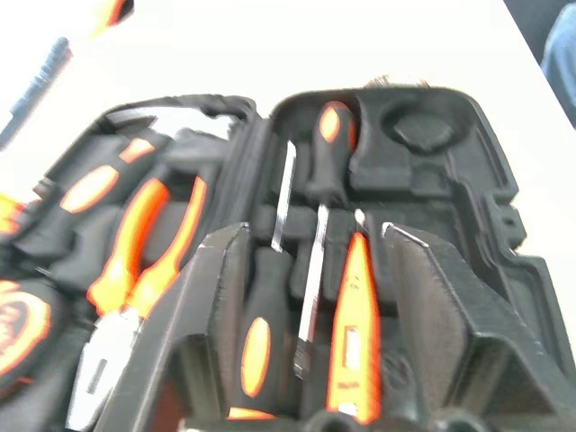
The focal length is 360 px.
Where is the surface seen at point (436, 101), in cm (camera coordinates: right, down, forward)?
(10.0, -7.9, 24.0)

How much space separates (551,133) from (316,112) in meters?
0.162

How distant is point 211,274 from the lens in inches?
3.42

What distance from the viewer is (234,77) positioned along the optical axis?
36.0cm

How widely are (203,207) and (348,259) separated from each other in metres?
0.085

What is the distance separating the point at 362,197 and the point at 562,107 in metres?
0.180

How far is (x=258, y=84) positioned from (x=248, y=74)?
1.02 inches

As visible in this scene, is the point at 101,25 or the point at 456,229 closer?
the point at 456,229

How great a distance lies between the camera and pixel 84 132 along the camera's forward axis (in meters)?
0.272

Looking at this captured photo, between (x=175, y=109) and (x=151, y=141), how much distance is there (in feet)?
0.136

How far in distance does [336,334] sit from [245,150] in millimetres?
131

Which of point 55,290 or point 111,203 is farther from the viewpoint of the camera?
point 111,203

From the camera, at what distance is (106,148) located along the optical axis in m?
0.259

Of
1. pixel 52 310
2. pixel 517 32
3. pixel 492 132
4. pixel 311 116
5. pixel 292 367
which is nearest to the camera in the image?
pixel 292 367

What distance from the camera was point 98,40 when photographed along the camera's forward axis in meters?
0.489

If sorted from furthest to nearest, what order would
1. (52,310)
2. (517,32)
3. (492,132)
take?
(517,32) → (492,132) → (52,310)

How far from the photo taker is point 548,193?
21.2cm

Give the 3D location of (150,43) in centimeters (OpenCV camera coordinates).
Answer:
(-17.7, -22.3, 45.3)

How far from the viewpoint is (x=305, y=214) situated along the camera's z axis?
0.195 metres

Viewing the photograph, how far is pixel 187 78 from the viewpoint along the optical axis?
1.233ft

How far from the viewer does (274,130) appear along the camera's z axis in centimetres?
24.7

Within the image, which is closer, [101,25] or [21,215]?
[21,215]

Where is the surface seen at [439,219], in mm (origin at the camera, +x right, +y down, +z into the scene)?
(83, 1, 198)
